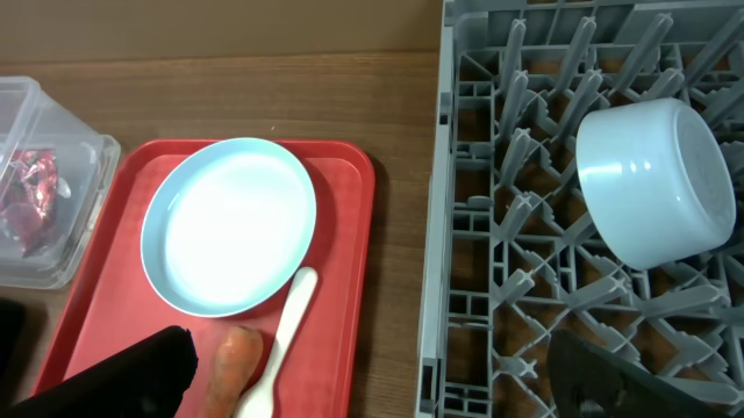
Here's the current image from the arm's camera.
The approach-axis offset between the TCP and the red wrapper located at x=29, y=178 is 0.27 metres.
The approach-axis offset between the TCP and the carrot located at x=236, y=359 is 0.15 metres.
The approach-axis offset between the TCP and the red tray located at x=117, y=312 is 0.22 metres.
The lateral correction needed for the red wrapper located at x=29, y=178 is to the left.
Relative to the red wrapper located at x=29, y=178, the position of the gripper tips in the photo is lower.
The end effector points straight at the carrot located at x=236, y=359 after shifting 0.11 metres left and 0.16 metres down.
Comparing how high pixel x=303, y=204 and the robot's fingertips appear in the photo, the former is higher.
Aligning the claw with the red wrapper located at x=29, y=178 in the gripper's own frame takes 0.33 metres left and 0.05 metres down.
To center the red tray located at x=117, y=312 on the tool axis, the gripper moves 0.25 metres left and 0.18 metres down.
